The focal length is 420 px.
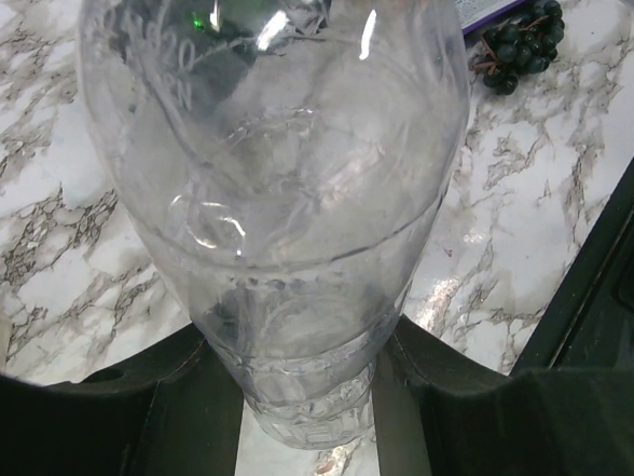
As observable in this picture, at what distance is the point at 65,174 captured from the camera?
376mm

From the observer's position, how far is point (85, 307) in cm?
35.0

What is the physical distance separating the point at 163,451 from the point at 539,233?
1.421 ft

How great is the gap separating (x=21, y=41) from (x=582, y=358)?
2.009ft

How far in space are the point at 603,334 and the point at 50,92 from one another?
0.574 meters

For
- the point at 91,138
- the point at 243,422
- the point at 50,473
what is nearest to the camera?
the point at 50,473

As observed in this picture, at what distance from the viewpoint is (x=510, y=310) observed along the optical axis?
39.4cm

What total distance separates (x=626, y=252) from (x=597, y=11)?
0.302 meters

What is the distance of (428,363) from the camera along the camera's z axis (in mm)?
80

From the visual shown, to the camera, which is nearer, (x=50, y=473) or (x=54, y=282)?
(x=50, y=473)

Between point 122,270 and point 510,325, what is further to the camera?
point 510,325

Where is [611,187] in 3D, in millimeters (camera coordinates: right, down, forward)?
(318, -55, 443)

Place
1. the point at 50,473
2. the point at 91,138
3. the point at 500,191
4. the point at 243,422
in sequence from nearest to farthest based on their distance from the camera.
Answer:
1. the point at 50,473
2. the point at 243,422
3. the point at 91,138
4. the point at 500,191

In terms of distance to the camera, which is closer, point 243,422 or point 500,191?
point 243,422

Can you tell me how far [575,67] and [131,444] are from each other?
578 mm

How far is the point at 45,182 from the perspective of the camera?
372 millimetres

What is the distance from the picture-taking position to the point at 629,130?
0.466 meters

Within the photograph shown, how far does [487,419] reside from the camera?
0.149 ft

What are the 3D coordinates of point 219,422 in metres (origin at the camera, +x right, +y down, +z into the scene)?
(-0.023, 0.044, 0.100)

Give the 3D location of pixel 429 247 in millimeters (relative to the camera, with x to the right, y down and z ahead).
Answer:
(107, 9, 399)

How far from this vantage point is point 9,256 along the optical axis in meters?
0.353

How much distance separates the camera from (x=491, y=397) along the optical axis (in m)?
0.042

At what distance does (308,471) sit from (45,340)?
0.236 m
